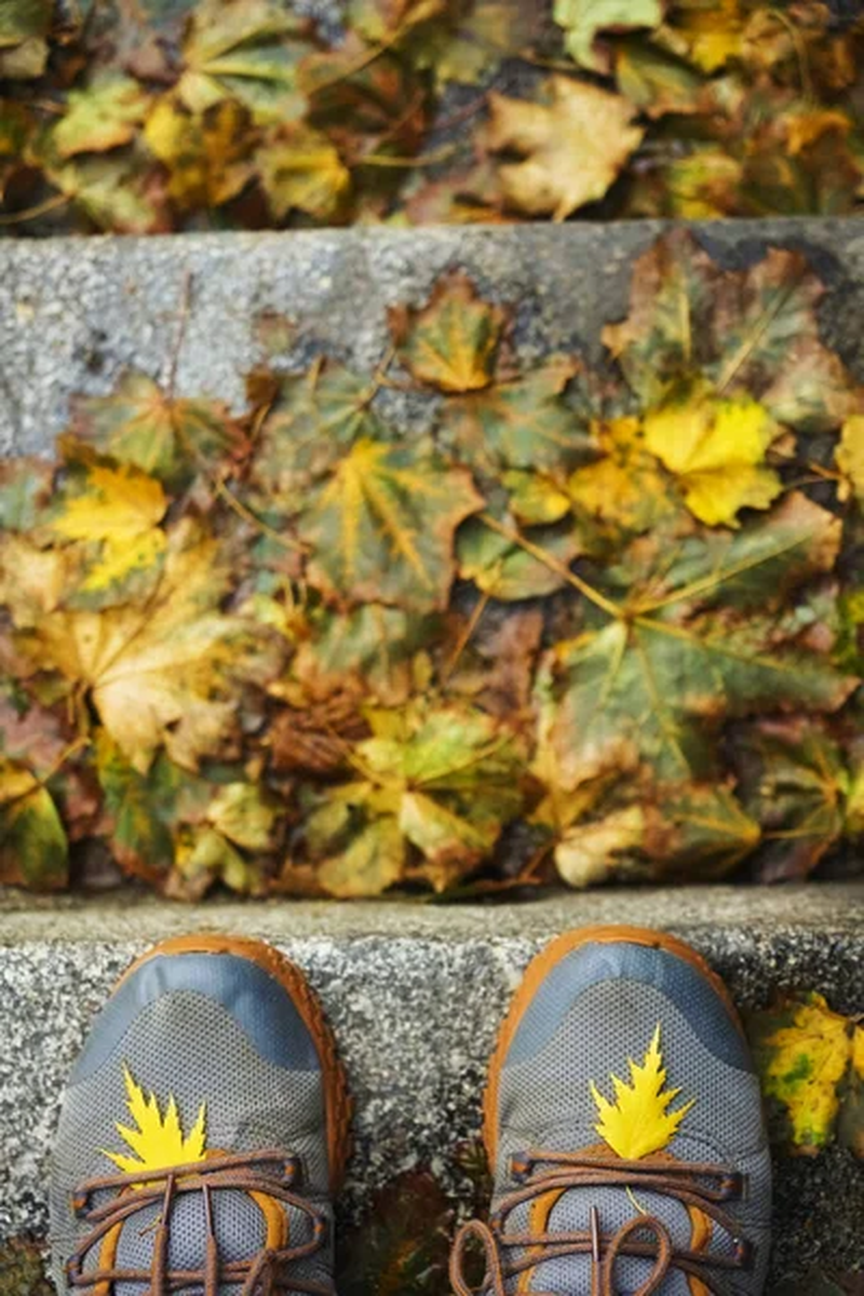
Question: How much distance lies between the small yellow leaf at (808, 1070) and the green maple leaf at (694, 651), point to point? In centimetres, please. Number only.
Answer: 17.7

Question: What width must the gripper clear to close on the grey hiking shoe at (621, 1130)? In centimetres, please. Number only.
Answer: 10.8

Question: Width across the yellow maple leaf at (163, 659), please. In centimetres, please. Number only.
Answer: 9.7

